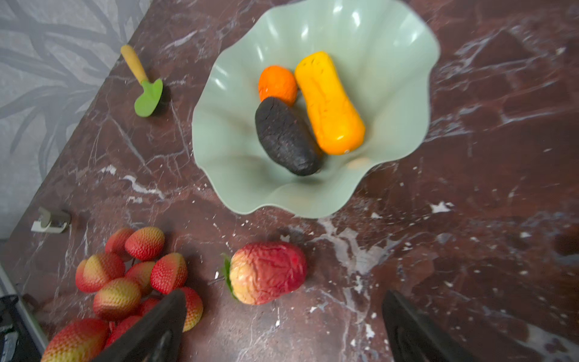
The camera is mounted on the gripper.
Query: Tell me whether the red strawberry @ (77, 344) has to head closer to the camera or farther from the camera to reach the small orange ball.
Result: farther
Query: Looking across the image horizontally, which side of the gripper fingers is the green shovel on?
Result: left
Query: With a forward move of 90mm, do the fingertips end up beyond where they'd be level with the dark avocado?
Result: no
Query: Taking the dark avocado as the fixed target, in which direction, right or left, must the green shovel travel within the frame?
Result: right
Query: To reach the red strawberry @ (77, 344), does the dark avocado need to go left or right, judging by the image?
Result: left
